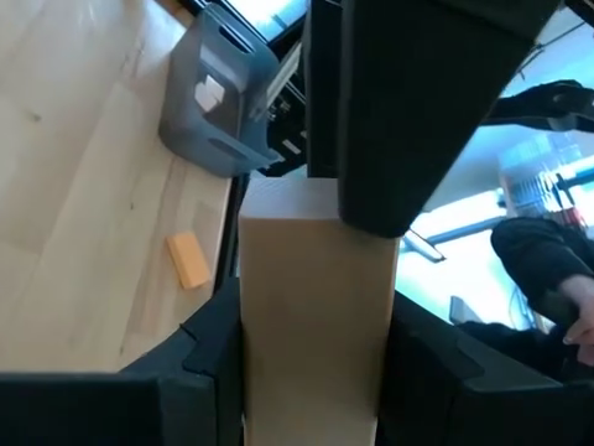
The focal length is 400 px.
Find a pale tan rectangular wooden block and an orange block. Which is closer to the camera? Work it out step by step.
Pale tan rectangular wooden block: at (317, 265), depth ≈ 7.7 cm
Orange block: at (182, 243), depth ≈ 45.8 cm
Depths: 7.7 < 45.8
Answer: pale tan rectangular wooden block
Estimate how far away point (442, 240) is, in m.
3.331
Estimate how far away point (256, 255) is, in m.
0.076
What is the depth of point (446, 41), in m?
0.065
